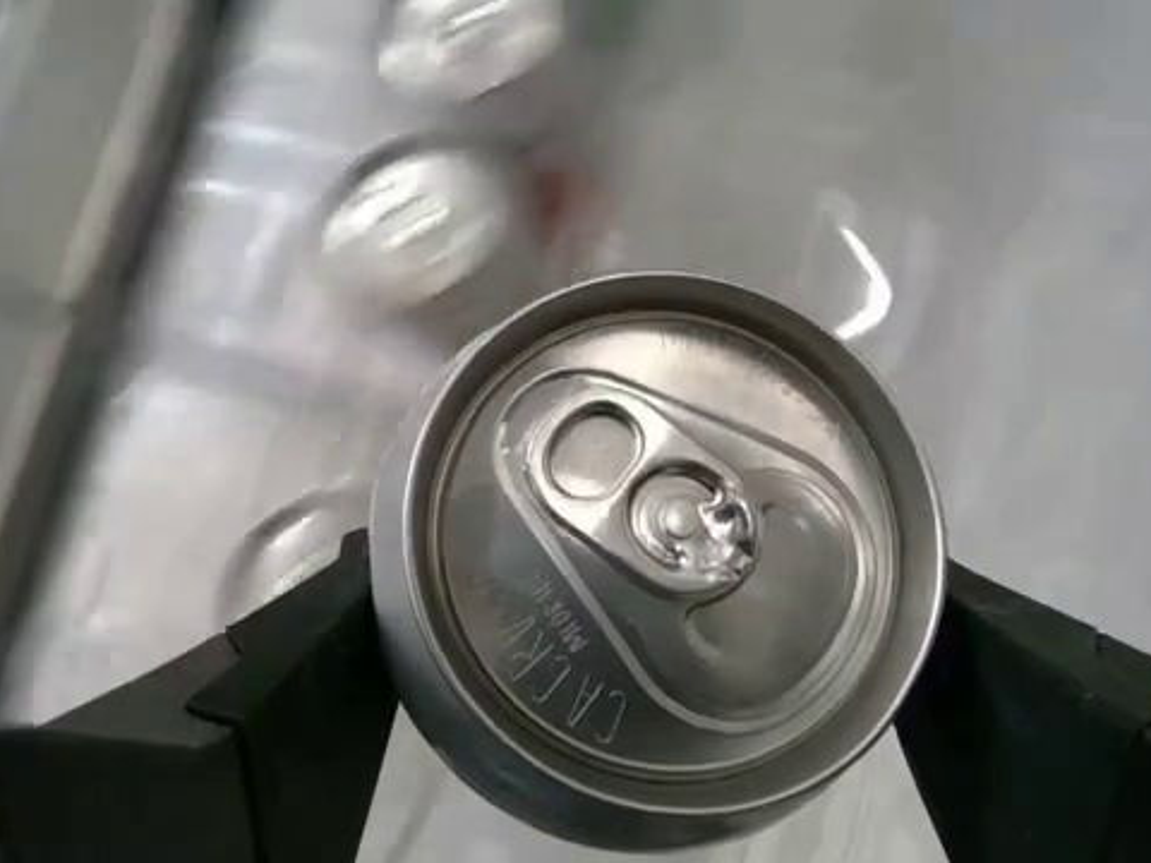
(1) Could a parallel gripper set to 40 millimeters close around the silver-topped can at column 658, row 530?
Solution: No.
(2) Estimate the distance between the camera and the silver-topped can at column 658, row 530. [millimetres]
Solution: Roughly 88 millimeters.
